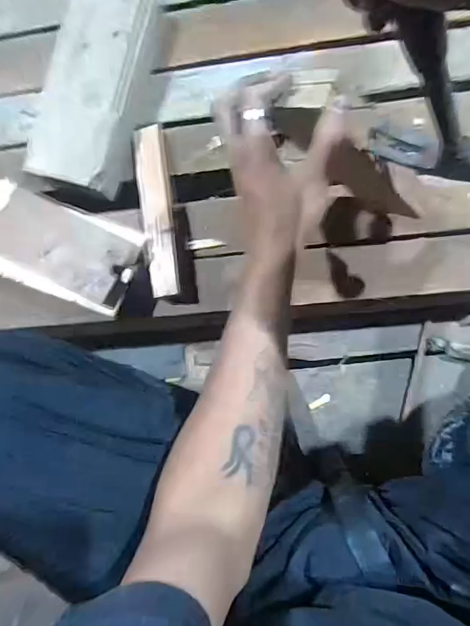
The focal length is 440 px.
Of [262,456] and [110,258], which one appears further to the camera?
[110,258]

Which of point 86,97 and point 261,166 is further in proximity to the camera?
point 86,97

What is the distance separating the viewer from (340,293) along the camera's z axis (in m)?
0.556

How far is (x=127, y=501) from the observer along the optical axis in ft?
1.129

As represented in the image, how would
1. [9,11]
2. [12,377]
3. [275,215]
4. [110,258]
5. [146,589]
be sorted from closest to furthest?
[146,589] → [12,377] → [275,215] → [110,258] → [9,11]

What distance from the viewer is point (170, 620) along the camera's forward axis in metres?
0.240

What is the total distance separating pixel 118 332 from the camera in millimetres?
641

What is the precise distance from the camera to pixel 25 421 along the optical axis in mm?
334

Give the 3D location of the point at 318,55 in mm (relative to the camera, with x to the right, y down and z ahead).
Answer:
(108, -326, 577)

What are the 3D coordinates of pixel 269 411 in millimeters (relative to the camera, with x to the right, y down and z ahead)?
(28, 79, 347)

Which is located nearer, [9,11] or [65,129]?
[65,129]

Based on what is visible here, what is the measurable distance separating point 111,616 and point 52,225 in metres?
0.439

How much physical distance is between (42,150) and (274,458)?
0.461m

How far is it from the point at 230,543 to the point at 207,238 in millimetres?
388

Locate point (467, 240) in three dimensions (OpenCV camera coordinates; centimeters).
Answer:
(28.2, -8.7, 52.9)

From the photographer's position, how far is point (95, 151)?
1.814 ft

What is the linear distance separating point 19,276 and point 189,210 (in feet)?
0.733

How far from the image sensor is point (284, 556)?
1.139ft

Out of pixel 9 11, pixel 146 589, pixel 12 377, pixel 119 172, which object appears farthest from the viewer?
pixel 9 11

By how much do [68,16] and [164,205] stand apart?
0.253 metres

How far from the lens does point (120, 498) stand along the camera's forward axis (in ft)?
1.127

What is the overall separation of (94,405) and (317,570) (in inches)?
8.58

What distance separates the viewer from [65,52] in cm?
57.0
